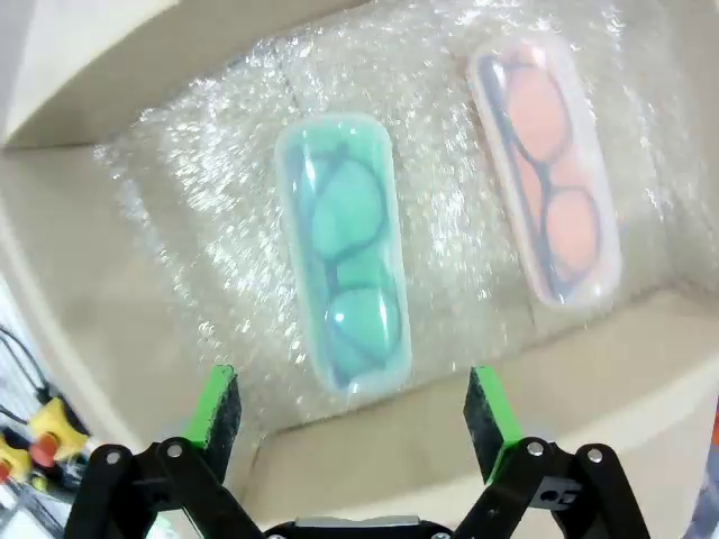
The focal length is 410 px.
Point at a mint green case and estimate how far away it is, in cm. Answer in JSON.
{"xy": [343, 263], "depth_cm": 22.0}
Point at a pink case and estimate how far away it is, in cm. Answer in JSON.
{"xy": [546, 185], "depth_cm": 20.4}
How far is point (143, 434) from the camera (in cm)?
18.2
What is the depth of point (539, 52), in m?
0.18
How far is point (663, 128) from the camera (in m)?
0.19
